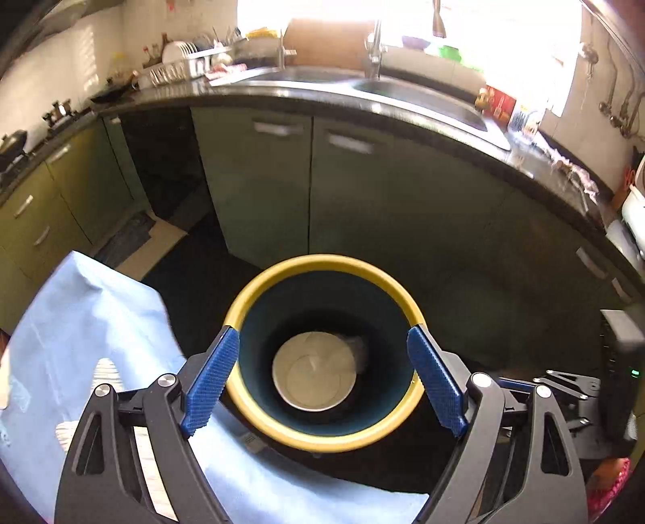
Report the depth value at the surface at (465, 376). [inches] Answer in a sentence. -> The camera sees the surface at (465, 376) at a depth of 3 inches.
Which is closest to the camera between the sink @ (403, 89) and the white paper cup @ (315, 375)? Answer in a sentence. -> Comparing how far the sink @ (403, 89) and the white paper cup @ (315, 375) are from the camera, the nearer is the white paper cup.
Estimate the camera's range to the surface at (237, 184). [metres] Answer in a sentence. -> The surface at (237, 184) appears at a camera distance of 0.69 metres.
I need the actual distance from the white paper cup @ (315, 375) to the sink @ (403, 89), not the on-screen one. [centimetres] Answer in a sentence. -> distance from the white paper cup @ (315, 375) to the sink @ (403, 89) is roughly 81 centimetres
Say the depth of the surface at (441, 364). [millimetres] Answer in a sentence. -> The surface at (441, 364) has a depth from the camera of 80 millimetres.
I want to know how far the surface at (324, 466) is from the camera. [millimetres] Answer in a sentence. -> The z-distance from the camera to the surface at (324, 466) is 616 millimetres.
